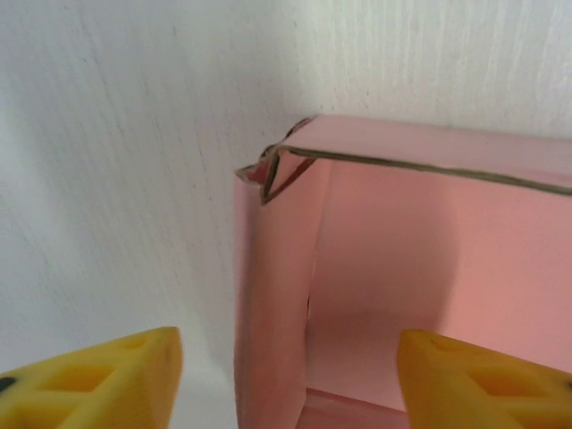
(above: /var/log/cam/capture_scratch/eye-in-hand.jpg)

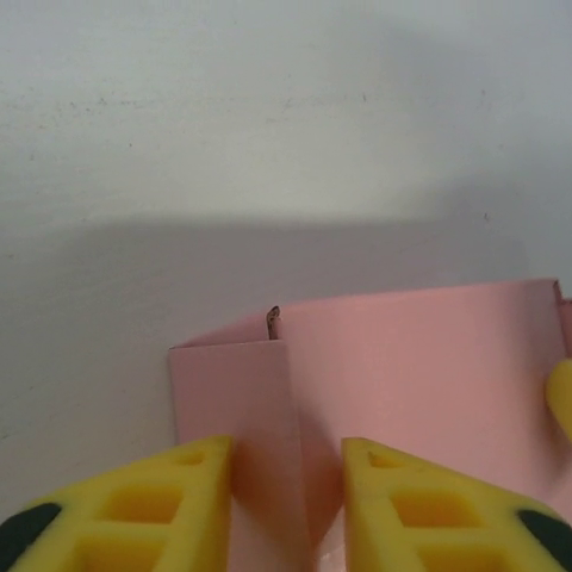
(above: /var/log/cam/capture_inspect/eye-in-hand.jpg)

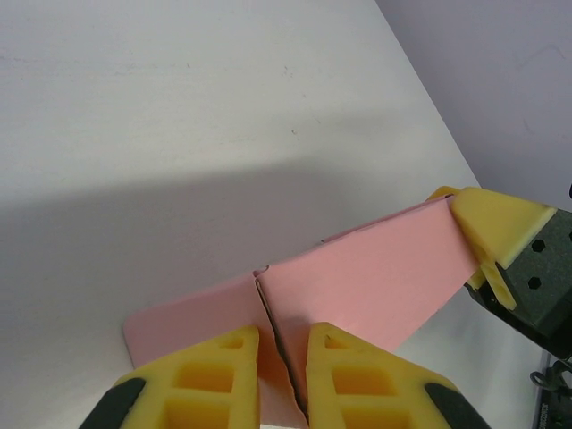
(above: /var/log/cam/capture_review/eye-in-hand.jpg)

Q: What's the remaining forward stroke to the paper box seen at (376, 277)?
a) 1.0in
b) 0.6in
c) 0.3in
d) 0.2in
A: a)
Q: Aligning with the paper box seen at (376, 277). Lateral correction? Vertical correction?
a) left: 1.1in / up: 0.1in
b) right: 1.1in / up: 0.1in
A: b)
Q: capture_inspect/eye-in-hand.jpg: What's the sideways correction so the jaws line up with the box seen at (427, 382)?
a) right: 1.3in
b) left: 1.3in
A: a)
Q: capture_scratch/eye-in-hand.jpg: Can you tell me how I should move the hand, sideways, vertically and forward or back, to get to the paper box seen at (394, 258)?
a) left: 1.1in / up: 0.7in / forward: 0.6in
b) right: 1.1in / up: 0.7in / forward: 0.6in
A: b)
